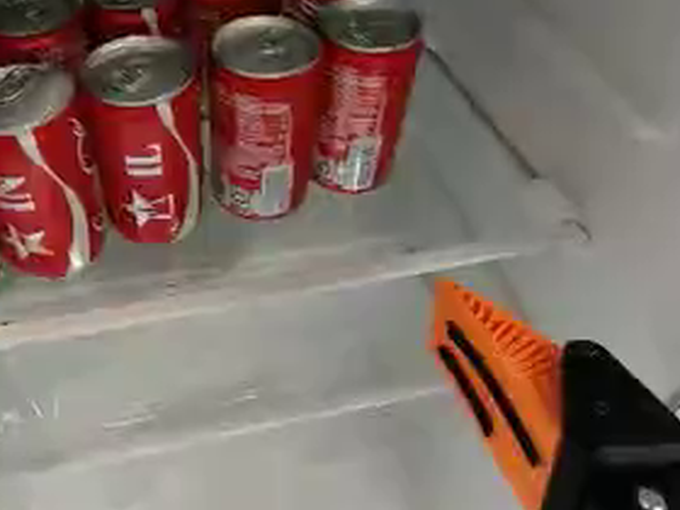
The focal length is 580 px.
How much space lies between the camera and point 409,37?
29.3 centimetres

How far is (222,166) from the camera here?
0.306 meters

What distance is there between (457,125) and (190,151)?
9.38 inches

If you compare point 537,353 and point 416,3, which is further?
point 416,3

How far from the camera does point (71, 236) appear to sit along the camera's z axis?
0.886ft

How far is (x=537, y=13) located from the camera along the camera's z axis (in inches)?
13.79

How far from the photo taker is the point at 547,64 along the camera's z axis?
35.7 centimetres

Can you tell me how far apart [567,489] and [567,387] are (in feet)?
0.075

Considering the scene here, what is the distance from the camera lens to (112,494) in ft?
1.844

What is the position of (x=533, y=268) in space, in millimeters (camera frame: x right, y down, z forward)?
(120, 6, 416)

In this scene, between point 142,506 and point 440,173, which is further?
point 142,506

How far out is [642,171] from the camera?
0.319 meters

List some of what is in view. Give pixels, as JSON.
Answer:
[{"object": "glass shelf", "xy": [467, 197]}]

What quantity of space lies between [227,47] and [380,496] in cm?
49.7

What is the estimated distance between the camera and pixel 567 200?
369mm

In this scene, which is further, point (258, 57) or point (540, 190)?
point (540, 190)

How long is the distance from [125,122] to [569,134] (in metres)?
0.249

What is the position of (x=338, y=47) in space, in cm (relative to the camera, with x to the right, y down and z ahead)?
(0.0, -10.4, 28.5)
